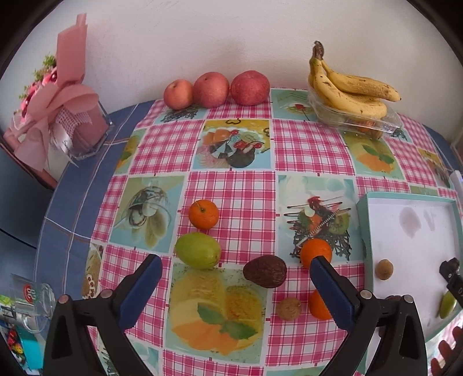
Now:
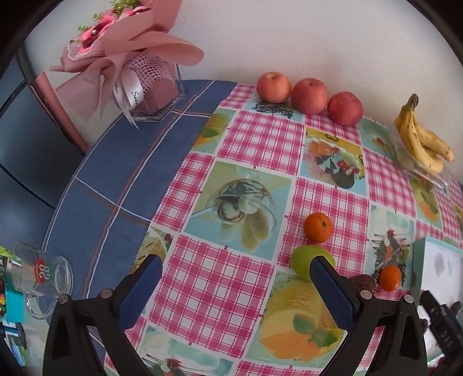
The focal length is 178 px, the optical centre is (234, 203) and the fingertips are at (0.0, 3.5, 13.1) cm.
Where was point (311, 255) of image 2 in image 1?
[186, 243]
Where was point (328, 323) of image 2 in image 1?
[239, 313]
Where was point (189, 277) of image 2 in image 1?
[115, 277]
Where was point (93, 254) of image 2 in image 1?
[62, 274]
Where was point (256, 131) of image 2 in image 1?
[159, 142]
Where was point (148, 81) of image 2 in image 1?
[70, 130]
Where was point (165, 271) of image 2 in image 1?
[101, 275]
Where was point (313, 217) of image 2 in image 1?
[192, 205]
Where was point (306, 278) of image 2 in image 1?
[198, 267]
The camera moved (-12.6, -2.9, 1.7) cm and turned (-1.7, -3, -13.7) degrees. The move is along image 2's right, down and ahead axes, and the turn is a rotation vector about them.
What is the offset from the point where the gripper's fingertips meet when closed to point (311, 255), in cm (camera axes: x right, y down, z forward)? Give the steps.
Same point in image 1: (186, 243)
Lens distortion: too large to triangulate
Depth by eye ≈ 16.3 cm
Right of the camera ≈ 7.8 cm
Down from the camera ≈ 5.3 cm
From the fingertips = (right, down, depth) - fingertips = (7.8, 5.3, 16.3) - (0.0, 3.5, 13.1) = (7.8, 1.8, 3.2) cm
Between the fingers? no
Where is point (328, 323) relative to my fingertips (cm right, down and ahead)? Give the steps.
Same point in image 1: (239, 313)
Lens distortion: too large to triangulate
Depth by eye ≈ 15.5 cm
Right of the camera ≈ 11.3 cm
Down from the camera ≈ 14.4 cm
From the fingertips = (right, down, depth) - fingertips = (11.3, 14.4, 15.5) - (0.0, 3.5, 13.1) = (11.3, 10.9, 2.4) cm
Between the fingers? no
